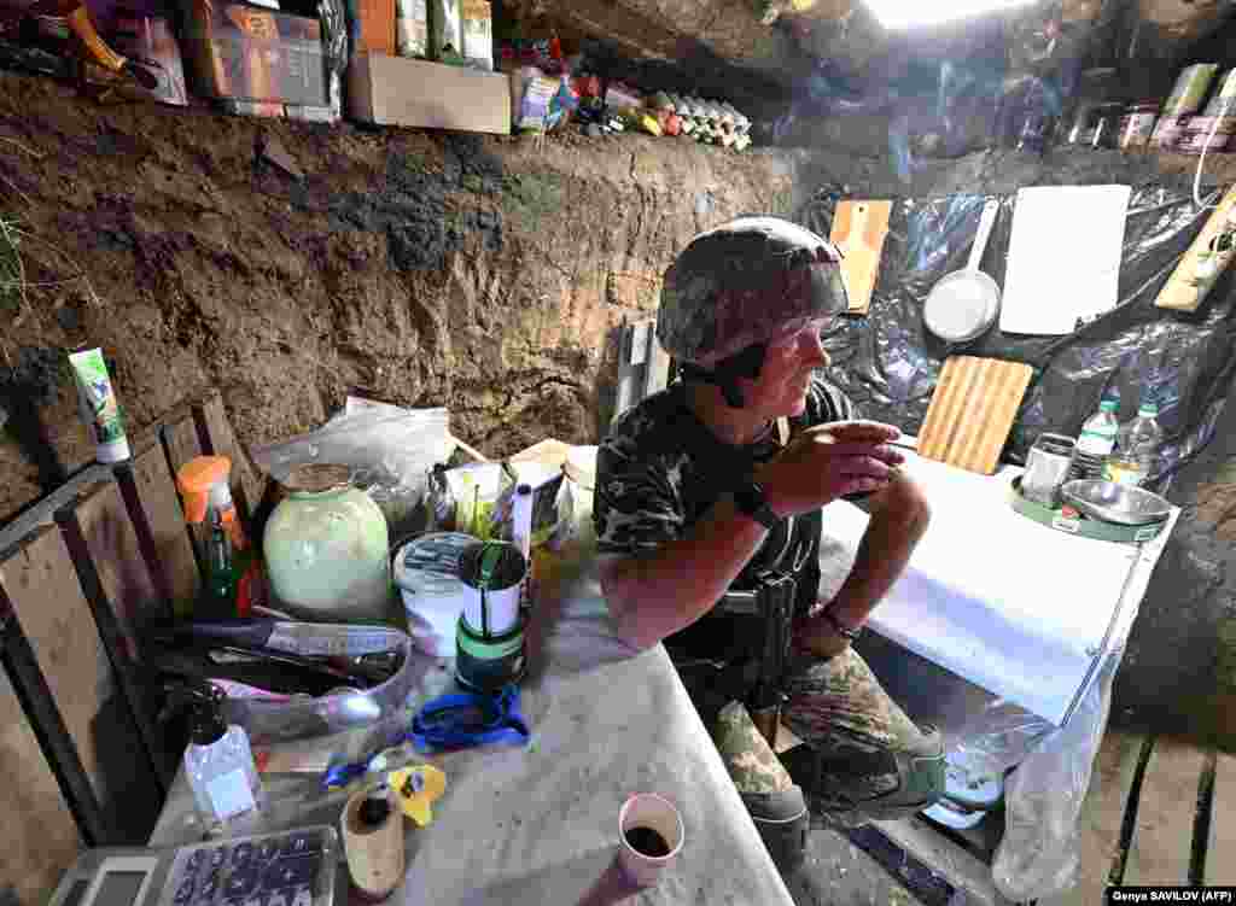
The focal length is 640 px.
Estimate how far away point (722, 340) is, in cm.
95.7
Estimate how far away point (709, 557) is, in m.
0.85
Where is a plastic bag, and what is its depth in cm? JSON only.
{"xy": [1050, 800], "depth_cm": 122.9}
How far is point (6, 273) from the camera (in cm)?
77.8
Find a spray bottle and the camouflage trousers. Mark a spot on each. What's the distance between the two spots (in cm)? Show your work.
Spray bottle: at (222, 537), depth ~ 88.1 cm
Camouflage trousers: at (827, 730), depth ~ 116.3 cm
Offset in the image plane ~ 99.6 cm
Depth offset = 116.3 - 88.1 = 28.2 cm
Total distance = sqrt(offset in the image plane**2 + depth offset**2) = sqrt(99.6**2 + 28.2**2) = 103.5 cm
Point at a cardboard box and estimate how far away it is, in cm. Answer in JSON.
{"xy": [426, 95], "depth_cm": 123.0}
